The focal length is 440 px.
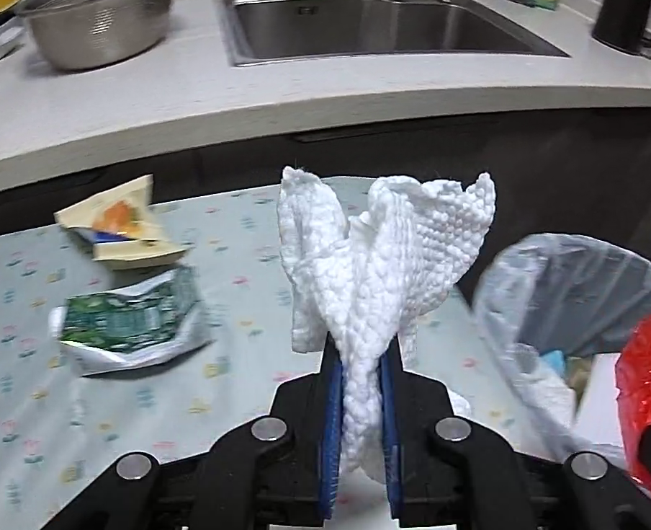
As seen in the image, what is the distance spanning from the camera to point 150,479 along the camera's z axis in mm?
67

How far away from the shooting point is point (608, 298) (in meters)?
0.422

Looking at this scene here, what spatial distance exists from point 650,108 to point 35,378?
100.0 cm

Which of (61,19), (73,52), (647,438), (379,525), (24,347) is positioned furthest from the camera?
(73,52)

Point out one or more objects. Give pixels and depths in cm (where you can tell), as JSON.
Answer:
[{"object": "torn yellow carton", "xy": [122, 228]}, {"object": "green wrapper", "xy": [129, 323], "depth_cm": 31.0}, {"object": "white paper towel", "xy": [382, 249], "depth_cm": 13.5}]

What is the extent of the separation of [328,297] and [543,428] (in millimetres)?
234

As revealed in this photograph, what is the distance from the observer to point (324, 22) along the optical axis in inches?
33.41

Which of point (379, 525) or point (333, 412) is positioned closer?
point (333, 412)

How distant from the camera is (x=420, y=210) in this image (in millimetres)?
151

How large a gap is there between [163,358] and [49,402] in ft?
0.357

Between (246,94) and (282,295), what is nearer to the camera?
(282,295)

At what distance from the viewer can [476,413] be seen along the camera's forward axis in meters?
0.284

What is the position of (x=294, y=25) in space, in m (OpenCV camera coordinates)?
(-0.074, -0.499, 0.835)

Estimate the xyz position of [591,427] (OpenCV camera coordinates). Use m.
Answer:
(0.234, 0.152, 0.328)

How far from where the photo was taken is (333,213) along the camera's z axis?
0.465ft

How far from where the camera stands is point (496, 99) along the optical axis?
52.0 centimetres

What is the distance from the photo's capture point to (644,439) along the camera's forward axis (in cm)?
12.2
